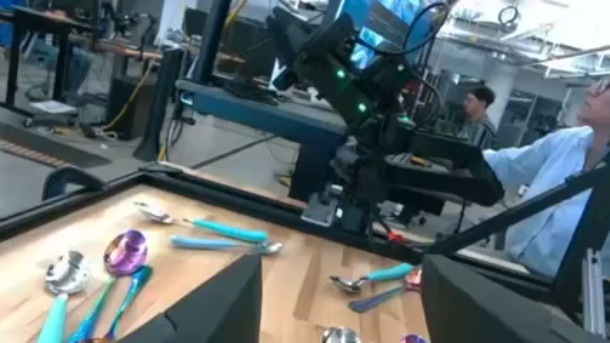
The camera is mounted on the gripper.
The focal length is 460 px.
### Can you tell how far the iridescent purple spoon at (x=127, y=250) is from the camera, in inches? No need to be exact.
~20 in

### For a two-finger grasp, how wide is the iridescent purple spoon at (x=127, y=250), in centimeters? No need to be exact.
~4 cm

